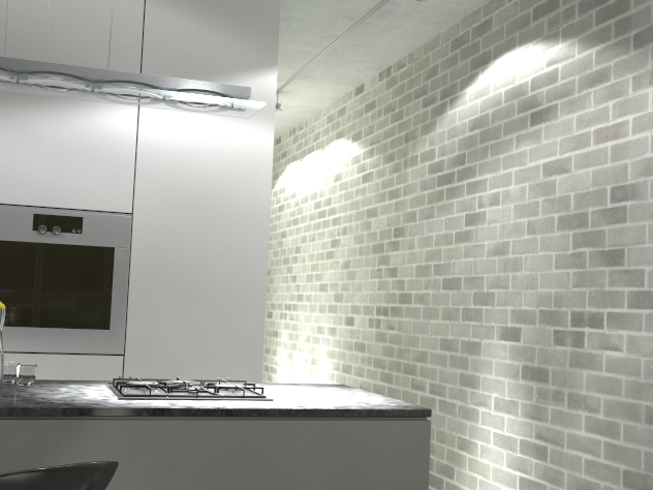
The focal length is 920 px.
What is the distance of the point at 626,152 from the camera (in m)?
3.70

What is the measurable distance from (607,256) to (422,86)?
2342mm

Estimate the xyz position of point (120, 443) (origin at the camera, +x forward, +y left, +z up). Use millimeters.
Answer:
(2663, 595, -575)

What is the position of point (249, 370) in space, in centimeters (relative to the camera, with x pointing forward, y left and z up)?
(472, 40, -65)

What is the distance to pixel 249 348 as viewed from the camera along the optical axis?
4.73 m

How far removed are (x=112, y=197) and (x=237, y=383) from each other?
138 centimetres

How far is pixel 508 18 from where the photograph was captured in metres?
4.74

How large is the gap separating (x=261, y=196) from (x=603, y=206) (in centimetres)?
179

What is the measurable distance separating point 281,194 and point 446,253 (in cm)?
393

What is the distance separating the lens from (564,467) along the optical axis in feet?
13.1

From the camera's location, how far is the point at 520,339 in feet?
14.5

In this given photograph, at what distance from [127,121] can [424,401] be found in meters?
2.37

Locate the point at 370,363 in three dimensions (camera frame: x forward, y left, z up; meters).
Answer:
(6.36, -0.31, -0.82)

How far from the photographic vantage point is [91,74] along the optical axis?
3.33 meters

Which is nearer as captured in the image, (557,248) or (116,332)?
(557,248)

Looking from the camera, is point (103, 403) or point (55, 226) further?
point (55, 226)

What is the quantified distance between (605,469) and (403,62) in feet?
10.8

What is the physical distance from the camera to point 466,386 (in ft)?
16.2

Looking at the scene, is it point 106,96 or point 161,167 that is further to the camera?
point 161,167

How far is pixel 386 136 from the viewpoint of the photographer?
6.33m

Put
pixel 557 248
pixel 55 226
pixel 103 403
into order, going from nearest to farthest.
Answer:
1. pixel 103 403
2. pixel 557 248
3. pixel 55 226

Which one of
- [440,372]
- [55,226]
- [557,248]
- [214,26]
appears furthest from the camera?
[440,372]

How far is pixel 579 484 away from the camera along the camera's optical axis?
3867mm
